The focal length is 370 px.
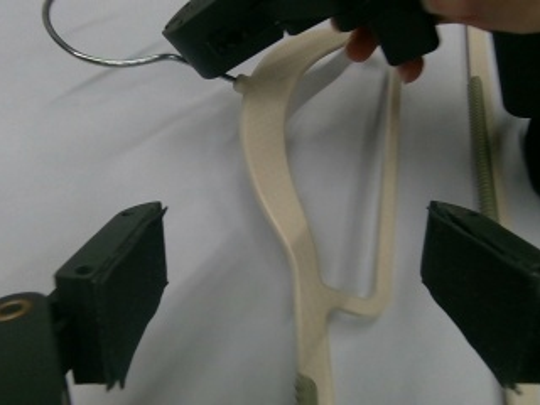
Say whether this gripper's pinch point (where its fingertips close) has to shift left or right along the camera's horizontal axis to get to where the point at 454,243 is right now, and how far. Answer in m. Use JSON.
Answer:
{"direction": "right", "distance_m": 0.038}

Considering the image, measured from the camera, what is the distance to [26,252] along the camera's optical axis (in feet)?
0.417

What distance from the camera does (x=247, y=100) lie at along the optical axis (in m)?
0.162

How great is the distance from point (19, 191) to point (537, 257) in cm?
16.4

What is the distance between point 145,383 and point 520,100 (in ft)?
0.591

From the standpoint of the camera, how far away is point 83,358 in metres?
0.064

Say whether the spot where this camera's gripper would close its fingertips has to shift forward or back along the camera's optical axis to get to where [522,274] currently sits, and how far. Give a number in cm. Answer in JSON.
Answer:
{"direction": "back", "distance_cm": 4.5}

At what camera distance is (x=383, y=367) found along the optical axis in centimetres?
12.7

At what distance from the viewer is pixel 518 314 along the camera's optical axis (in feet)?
0.229

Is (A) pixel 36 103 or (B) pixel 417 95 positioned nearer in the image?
(A) pixel 36 103

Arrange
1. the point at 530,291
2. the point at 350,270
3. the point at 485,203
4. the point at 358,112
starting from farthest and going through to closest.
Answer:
the point at 358,112 > the point at 485,203 > the point at 350,270 > the point at 530,291

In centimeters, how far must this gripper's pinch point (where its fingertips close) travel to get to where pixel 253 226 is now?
3.5

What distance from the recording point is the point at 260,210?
5.90 inches

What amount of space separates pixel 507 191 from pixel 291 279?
0.383 ft

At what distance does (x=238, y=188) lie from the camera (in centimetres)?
15.4

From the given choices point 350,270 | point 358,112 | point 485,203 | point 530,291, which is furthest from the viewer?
point 358,112

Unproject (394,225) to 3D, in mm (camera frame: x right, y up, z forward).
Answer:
(52, -10, 157)

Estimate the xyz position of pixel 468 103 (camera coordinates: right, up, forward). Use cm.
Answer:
(10.9, 5.5, 20.5)

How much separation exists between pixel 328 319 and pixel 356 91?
12.2 cm

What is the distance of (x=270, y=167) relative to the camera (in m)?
0.154

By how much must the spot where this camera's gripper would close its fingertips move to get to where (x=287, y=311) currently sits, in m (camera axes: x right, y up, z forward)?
(0.001, -0.031, 0.017)

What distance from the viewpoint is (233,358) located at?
0.121 m

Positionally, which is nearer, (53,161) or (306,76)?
(53,161)

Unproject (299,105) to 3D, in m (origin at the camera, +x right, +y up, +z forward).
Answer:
(0.015, 0.049, 0.185)

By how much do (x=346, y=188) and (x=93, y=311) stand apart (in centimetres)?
12.3

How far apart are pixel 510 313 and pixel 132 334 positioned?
0.075 meters

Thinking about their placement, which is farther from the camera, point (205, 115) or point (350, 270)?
point (205, 115)
